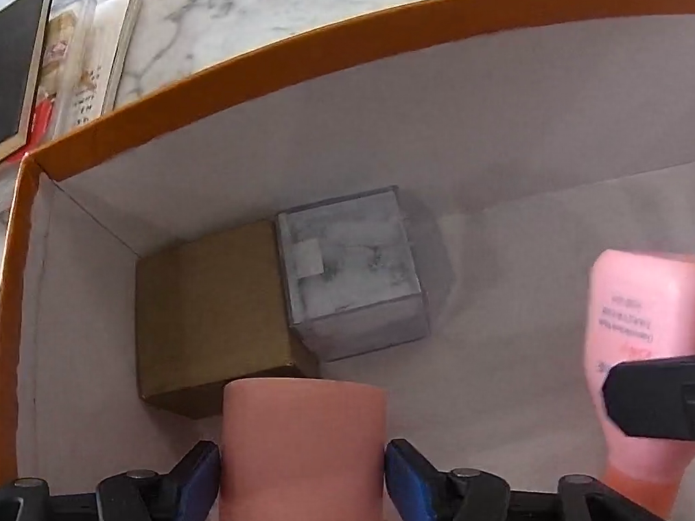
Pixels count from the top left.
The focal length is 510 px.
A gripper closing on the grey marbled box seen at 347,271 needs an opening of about 44 mm.
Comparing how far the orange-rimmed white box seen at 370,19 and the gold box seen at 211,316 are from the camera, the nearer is the orange-rimmed white box.
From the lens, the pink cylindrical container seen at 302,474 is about 131 mm away.
